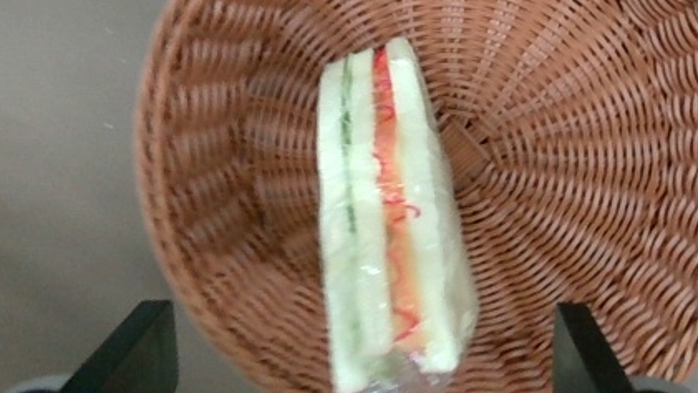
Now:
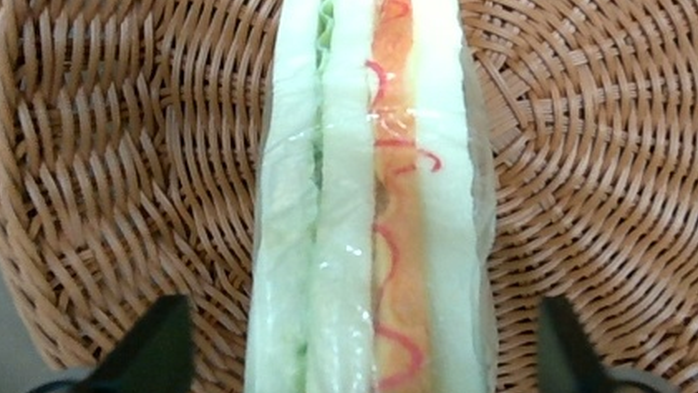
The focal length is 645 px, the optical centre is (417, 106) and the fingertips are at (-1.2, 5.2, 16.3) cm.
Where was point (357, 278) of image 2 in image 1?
[378, 286]
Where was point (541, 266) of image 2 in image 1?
[516, 247]
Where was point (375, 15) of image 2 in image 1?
[374, 120]
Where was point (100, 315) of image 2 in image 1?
[237, 314]
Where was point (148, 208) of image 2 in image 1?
[254, 242]
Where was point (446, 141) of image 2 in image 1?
[422, 198]
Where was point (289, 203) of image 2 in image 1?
[338, 246]
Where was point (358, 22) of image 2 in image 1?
[365, 125]
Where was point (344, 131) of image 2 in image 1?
[363, 201]
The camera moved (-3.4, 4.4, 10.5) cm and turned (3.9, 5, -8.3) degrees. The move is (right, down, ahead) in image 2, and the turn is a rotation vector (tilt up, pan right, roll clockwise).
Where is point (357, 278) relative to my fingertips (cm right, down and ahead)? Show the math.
In image 1: (378, 286)
Lens distortion: small
With the camera's turn undone = (378, 286) rotated by (-3.9, -5, 8.3) degrees = (290, 324)
Parallax in x = 290 - 357 = -67 px
Pixels from centre = 290 - 417 = -127 px
Depth = (focal length × move right - pixels from centre × move ahead) / parallax = (645 × (-3.4) - (-127) × 10.5) / (-67) = (-2193 - (-1333.5)) / (-67) = -859.5 / (-67) = 12.8 cm
Right of the camera = (x - centre x) × depth / focal length = (357 - 417) × 12.8 / 645 = -1.2 cm
Down from the camera = (y - centre y) × depth / focal length = (278 - 106) × 12.8 / 645 = 3.4 cm
Offset = (right, down, depth) - fingertips = (-1.2, 3.4, 12.8) - (-1.2, 5.2, 16.3) = (0.0, -1.8, -3.5) cm
Between the fingers? no
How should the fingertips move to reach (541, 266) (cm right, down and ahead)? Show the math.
In image 1: (516, 247)
Lens distortion: small
With the camera's turn undone = (516, 247) rotated by (-3.9, -5, 8.3) degrees = (436, 301)
Parallax in x = 436 - 541 = -105 px
Pixels from centre = 436 - 417 = 19 px
Depth = (focal length × move right - pixels from centre × move ahead) / parallax = (645 × (-3.4) - 19 × 10.5) / (-105) = (-2193 - 199.5) / (-105) = -2392.5 / (-105) = 22.8 cm
Right of the camera = (x - centre x) × depth / focal length = (541 - 417) × 22.8 / 645 = 4.4 cm
Down from the camera = (y - centre y) × depth / focal length = (266 - 106) × 22.8 / 645 = 5.7 cm
Offset = (right, down, depth) - fingertips = (4.4, 5.7, 22.8) - (-1.2, 5.2, 16.3) = (5.6, 0.5, 6.5) cm
Between the fingers? no
